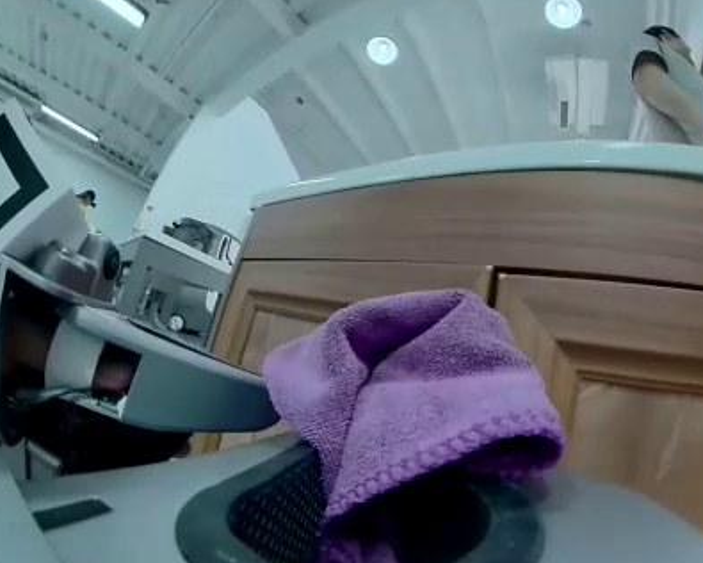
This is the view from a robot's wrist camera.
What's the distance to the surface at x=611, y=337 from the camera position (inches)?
3.9 inches

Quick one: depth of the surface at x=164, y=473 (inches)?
2.1 inches

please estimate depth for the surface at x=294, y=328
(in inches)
9.1 inches

